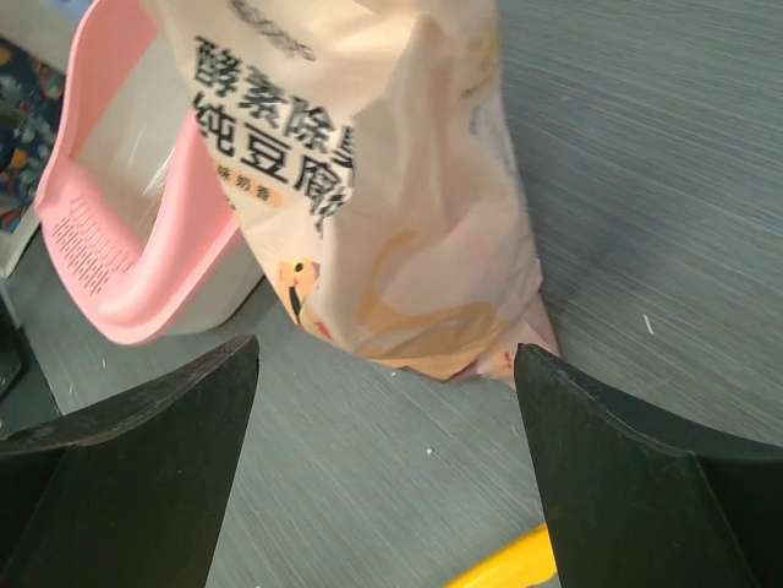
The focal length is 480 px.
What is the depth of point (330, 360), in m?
0.39
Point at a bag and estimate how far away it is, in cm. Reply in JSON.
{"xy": [371, 150], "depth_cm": 17.3}
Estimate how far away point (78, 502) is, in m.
0.07
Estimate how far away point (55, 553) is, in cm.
6.5
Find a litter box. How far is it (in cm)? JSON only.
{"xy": [153, 260], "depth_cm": 35.4}
